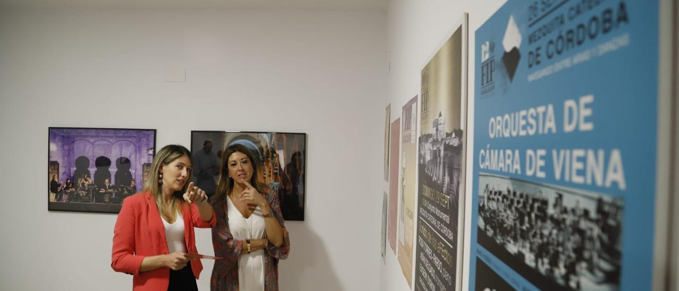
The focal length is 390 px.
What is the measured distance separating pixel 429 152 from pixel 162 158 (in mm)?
1879

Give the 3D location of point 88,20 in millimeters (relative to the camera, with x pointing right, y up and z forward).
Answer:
(-2263, 1125, 3541)

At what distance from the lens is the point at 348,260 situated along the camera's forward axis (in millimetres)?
3432

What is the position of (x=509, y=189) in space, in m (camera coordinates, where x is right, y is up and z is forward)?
(0.23, -0.06, 0.53)

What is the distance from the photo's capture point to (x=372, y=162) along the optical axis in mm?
3412

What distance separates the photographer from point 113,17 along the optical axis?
3531mm

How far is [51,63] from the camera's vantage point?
11.6ft

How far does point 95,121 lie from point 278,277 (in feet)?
7.06

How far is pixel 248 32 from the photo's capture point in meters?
3.47

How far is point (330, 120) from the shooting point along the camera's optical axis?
3.44m

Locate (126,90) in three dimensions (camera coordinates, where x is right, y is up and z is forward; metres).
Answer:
(-1.91, 0.50, 3.53)

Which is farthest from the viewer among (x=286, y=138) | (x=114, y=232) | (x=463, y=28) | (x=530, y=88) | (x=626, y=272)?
(x=286, y=138)

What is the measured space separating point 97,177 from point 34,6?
1629 millimetres

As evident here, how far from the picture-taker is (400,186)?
186 centimetres

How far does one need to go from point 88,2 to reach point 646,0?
4072mm

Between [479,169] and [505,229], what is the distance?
0.14 meters

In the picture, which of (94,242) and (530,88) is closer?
(530,88)

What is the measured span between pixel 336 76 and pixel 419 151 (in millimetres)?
2232

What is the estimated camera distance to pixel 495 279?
23.2 inches

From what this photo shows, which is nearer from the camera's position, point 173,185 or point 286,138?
point 173,185

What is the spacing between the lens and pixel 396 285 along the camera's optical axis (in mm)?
1949

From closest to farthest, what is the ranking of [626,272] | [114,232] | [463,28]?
[626,272]
[463,28]
[114,232]

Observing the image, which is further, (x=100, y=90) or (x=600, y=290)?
(x=100, y=90)
